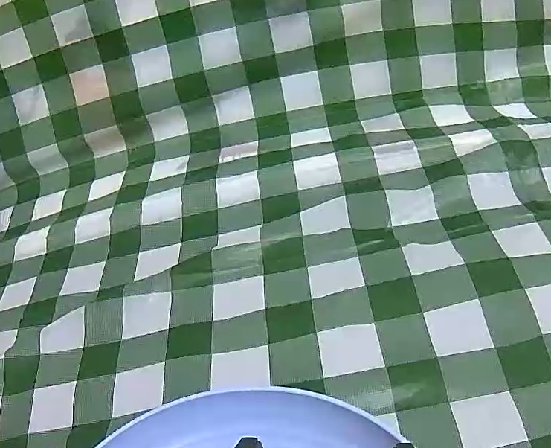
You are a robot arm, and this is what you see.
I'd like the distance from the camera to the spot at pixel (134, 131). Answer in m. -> Somewhere near 0.483 meters.
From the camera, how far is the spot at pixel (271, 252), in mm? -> Its depth is about 360 millimeters.
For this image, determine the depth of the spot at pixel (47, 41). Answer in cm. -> Depth: 44.4 centimeters.
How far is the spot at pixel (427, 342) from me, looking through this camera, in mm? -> The spot at pixel (427, 342) sits about 279 millimeters away.
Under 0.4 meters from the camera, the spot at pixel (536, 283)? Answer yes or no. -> yes
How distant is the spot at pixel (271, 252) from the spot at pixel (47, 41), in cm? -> It's about 28.3 centimeters.
